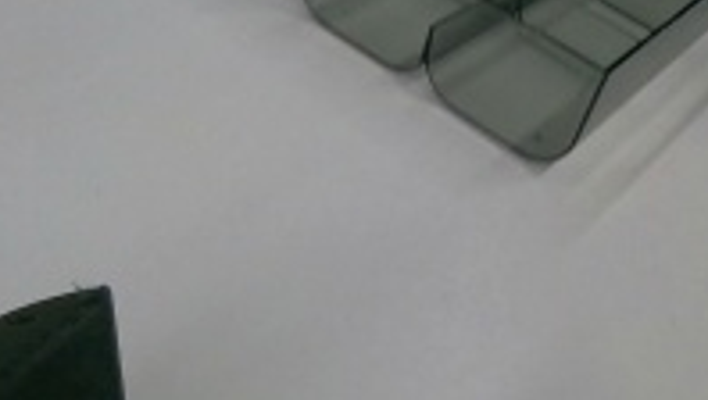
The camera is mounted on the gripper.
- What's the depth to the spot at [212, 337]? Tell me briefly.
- The distance from the camera to the spot at [212, 337] is 20.1 cm.
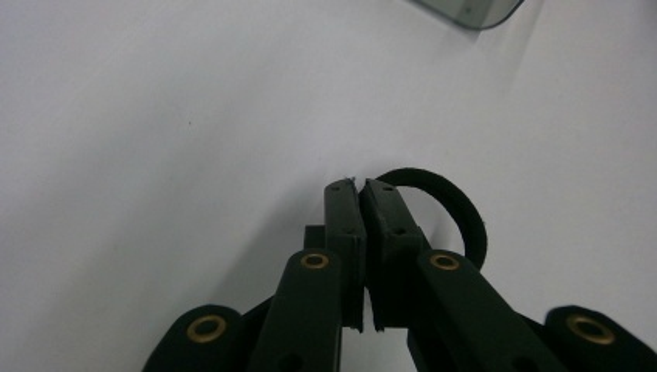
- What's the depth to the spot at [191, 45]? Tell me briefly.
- The distance from the camera to the spot at [191, 45] is 13.8 cm.
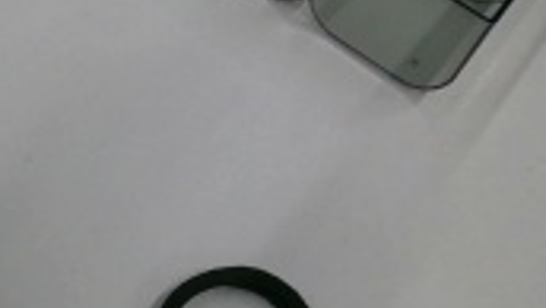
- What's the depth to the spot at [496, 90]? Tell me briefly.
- The distance from the camera to the spot at [496, 90] is 26.8 cm.
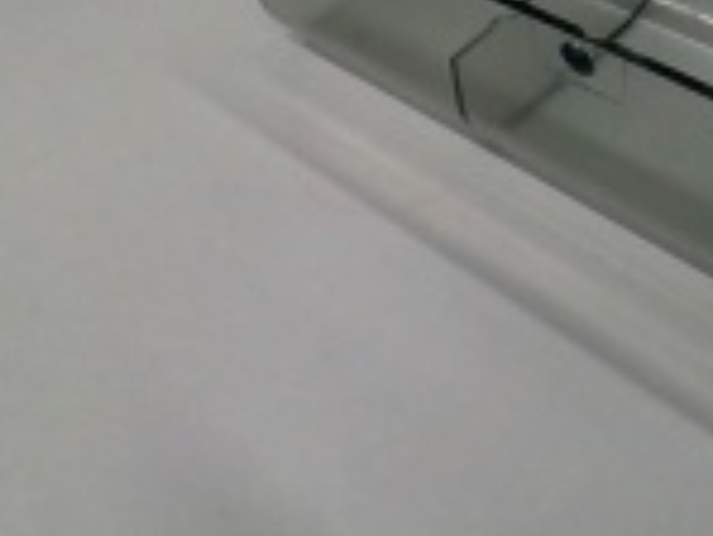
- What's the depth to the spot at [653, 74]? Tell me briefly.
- The distance from the camera to the spot at [653, 74] is 15.4 cm.
